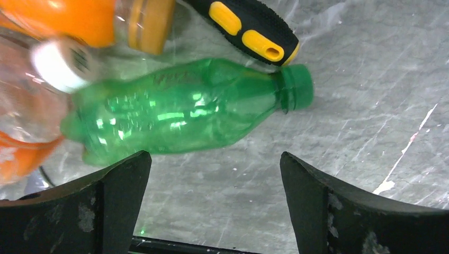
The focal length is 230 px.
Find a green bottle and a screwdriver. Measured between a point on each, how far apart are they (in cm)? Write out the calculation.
Green bottle: pixel (186, 109), depth ~ 13.6 cm
Screwdriver: pixel (254, 29), depth ~ 13.8 cm
Difference across the image ~ 6.4 cm
Depth difference = 13.8 - 13.6 = 0.2 cm
Straight-line distance = sqrt(difference across the image**2 + depth difference**2) = sqrt(6.4**2 + 0.2**2) = 6.4 cm
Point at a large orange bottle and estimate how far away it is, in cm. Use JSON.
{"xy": [106, 22], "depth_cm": 12.2}
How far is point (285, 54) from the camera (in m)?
0.145
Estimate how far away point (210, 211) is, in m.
0.245
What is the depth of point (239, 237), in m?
0.263
